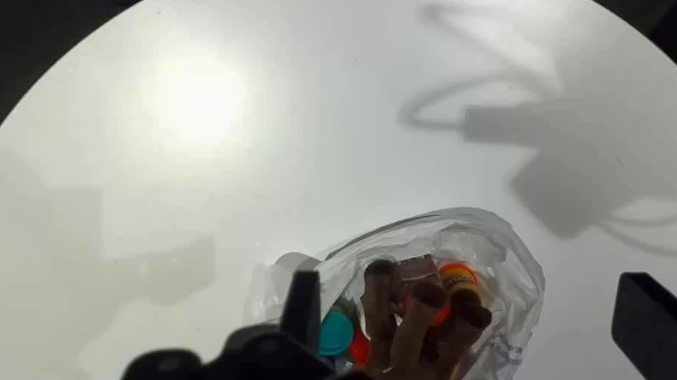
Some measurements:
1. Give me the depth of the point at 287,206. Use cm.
The point at 287,206 sits about 60 centimeters away.
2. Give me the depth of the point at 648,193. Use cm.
The point at 648,193 sits about 60 centimeters away.
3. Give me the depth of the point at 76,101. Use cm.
The point at 76,101 sits about 57 centimeters away.
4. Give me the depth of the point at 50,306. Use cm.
The point at 50,306 sits about 63 centimeters away.
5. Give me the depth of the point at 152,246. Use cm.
The point at 152,246 sits about 61 centimeters away.
